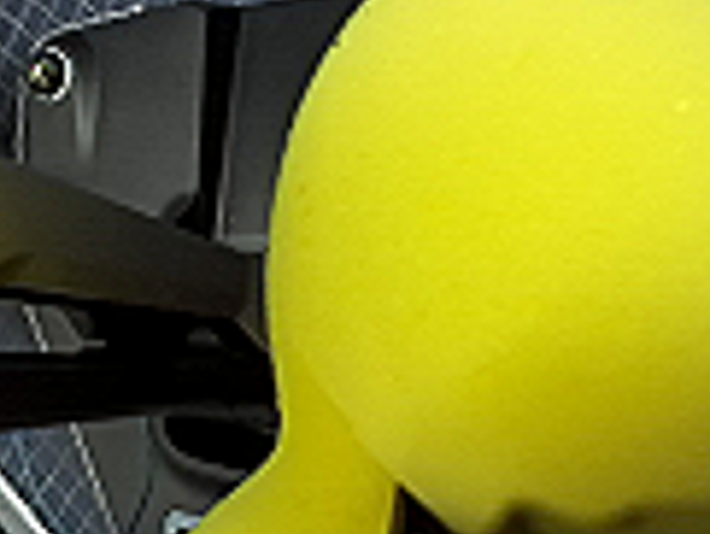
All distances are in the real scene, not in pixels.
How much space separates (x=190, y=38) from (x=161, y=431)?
0.347 m

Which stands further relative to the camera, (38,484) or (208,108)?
(38,484)

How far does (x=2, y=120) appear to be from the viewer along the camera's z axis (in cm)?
93.0

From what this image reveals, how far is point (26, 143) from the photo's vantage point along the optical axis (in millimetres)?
524

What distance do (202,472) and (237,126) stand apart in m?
0.306

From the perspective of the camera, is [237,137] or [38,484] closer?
[237,137]

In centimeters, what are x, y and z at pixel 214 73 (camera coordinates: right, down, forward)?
(-12.9, -17.8, 47.3)

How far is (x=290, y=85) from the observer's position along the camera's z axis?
1.553 feet

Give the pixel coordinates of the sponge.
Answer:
(572, 255)

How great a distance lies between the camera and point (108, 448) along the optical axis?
461 mm

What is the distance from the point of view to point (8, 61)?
92.1 cm

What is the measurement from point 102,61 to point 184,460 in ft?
1.255

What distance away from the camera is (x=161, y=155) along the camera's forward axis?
1.548 ft

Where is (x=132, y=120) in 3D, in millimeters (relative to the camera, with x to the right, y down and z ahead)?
(-210, -139, 486)

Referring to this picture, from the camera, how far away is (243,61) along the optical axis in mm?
496

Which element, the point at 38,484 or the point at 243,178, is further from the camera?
the point at 38,484

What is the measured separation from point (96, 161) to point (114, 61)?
0.320 feet

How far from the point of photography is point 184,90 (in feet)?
1.533
